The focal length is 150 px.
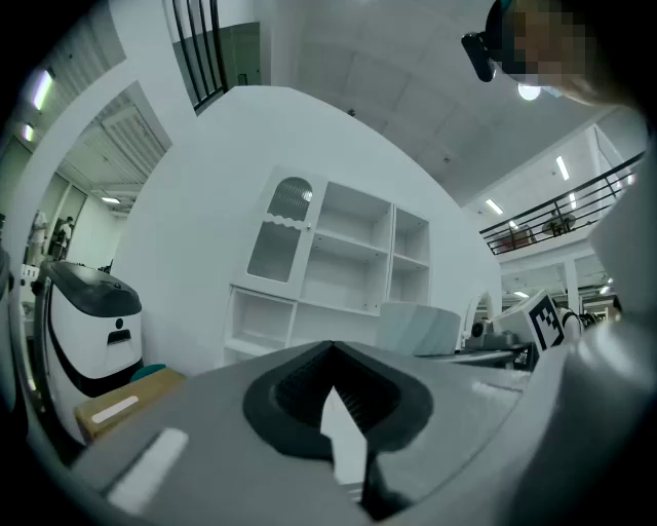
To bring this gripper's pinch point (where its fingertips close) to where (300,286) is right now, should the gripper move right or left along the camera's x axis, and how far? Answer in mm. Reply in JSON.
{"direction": "left", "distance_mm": 127}

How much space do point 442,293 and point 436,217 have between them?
0.682m

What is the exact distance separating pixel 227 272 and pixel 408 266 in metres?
1.004

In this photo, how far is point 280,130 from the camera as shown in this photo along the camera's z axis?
1030 millimetres

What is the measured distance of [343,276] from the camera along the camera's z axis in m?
0.900

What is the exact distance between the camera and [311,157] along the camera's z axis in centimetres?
102.2

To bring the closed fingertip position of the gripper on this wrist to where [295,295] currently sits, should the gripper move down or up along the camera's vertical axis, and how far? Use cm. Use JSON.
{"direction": "down", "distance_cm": 7.2}

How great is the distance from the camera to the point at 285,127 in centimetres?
104.7

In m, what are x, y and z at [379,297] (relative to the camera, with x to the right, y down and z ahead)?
(0.244, 0.165, 0.734)

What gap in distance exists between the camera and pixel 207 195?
2.622 ft

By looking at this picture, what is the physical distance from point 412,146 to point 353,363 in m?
5.275

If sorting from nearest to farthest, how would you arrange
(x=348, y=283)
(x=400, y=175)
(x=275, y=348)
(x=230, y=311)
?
(x=230, y=311) < (x=275, y=348) < (x=348, y=283) < (x=400, y=175)

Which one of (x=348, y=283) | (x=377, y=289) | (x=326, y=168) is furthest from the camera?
(x=326, y=168)

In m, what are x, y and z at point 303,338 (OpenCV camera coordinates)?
(-0.144, 0.406, 0.790)

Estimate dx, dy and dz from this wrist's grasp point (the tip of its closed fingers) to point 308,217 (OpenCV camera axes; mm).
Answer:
(-104, -265, 570)

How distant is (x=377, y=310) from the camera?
71.6cm

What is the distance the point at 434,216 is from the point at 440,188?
0.462 meters

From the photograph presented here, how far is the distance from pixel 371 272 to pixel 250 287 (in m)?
0.631

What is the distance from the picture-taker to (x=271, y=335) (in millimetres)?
764

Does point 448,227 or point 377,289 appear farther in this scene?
point 448,227

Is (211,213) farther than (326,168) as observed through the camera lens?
No

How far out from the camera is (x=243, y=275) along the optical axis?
575 millimetres

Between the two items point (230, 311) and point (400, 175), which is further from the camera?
point (400, 175)

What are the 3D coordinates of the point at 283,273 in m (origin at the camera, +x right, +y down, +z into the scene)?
(-0.186, 0.040, 0.614)

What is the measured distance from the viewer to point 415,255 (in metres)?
0.914

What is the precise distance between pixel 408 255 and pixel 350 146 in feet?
3.384

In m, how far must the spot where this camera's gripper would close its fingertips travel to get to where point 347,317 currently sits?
0.802
